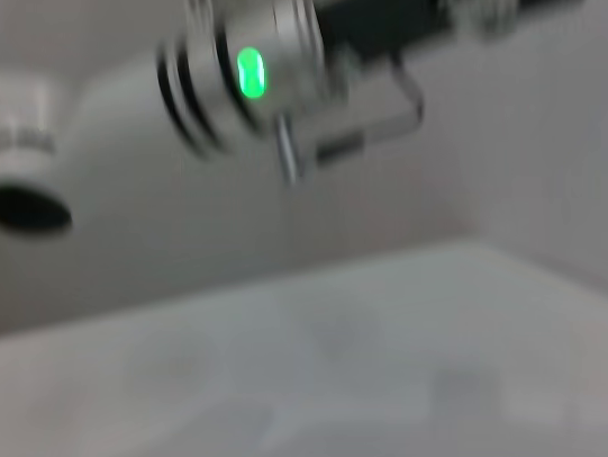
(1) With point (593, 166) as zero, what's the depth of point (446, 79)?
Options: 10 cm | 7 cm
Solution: 10 cm
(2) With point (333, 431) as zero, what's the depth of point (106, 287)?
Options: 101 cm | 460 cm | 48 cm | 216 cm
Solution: 48 cm
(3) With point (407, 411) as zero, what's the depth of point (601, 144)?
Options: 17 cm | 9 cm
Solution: 17 cm
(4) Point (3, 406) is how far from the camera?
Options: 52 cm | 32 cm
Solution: 52 cm
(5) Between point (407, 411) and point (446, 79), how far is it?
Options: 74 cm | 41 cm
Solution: 41 cm
